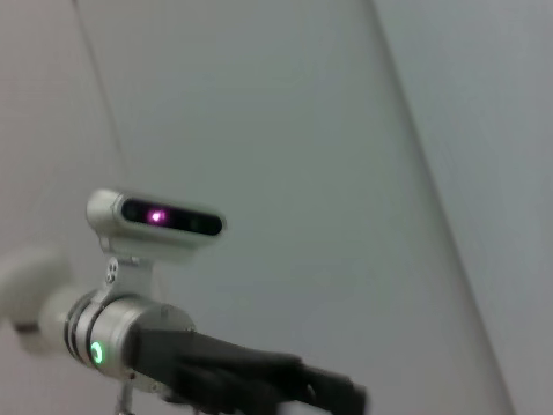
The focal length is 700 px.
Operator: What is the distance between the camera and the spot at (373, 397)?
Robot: 87.3 cm.
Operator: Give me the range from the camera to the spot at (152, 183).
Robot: 83.4 cm.
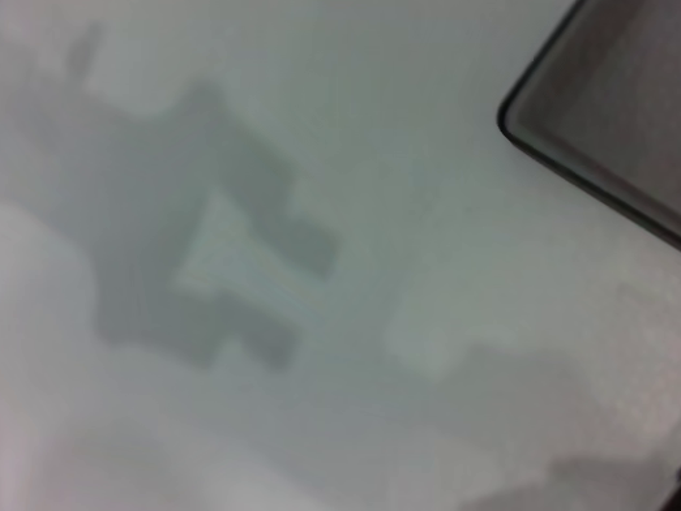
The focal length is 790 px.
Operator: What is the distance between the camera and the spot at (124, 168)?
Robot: 28.8 cm.
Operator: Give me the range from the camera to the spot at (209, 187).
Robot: 27.1 cm.
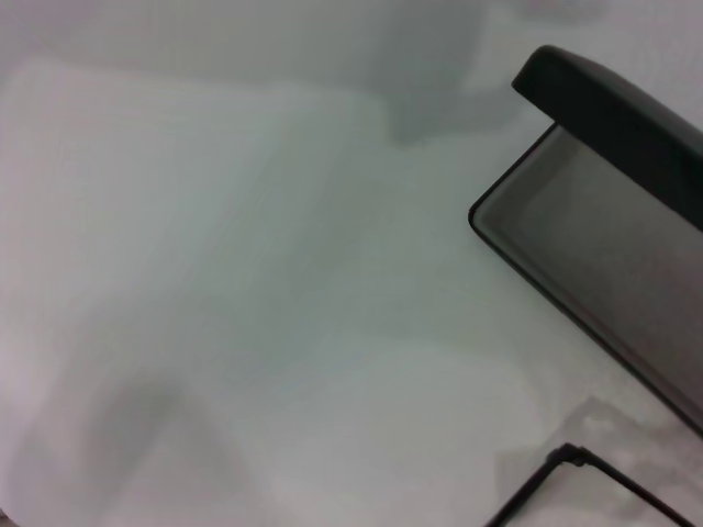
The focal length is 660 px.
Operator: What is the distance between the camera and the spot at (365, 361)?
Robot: 28.8 cm.
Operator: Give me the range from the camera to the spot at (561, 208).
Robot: 27.1 cm.
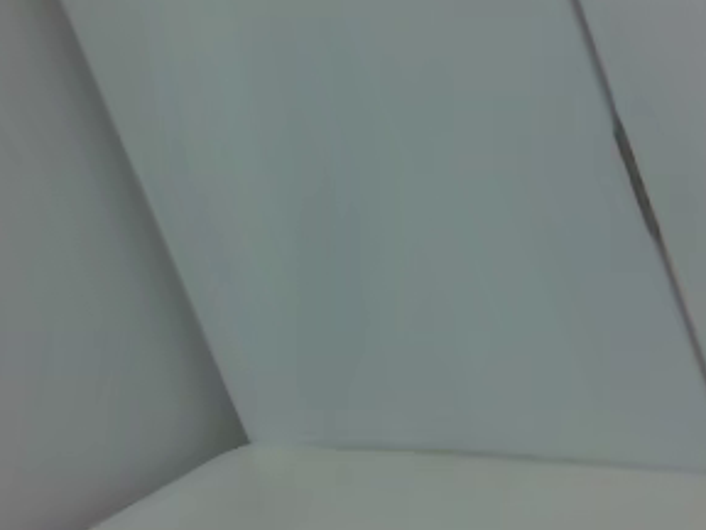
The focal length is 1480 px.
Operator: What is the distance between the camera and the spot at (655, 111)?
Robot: 56.9 cm.
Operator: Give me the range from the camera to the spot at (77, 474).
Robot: 90.6 cm.
